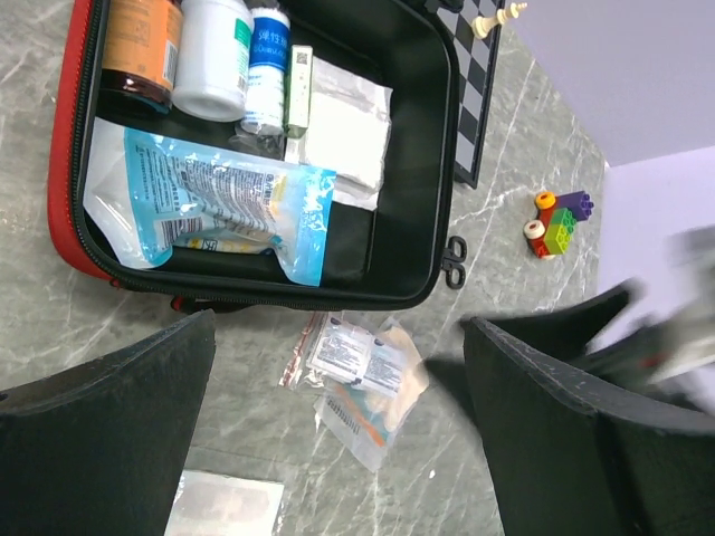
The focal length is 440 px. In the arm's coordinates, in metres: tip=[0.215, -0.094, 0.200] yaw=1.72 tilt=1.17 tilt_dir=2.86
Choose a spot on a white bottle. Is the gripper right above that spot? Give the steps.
White bottle: at (212, 72)
Where the gripper would land: (146, 317)
Error right in the image ≈ 0.007 m
Error up in the image ≈ 0.148 m
Image right, in the arm's axes = (cos(yaw), sin(yaw)) = (cos(1.72), sin(1.72)) = (-0.149, 0.989)
Image up, in the arm's axes = (-sin(yaw), cos(yaw)) = (-0.989, -0.149)
Move = error right * image right + error up * image up = 0.007 * (-0.149, 0.989) + 0.148 * (-0.989, -0.149) = (-0.147, -0.015) m
Goal = tip + move = (0.215, -0.094) + (-0.147, -0.015) = (0.068, -0.109) m
Distance to move = sqrt((-0.147)^2 + (-0.015)^2) = 0.148 m
Lined up (within 0.02 m)? 0.148 >= 0.02, so no
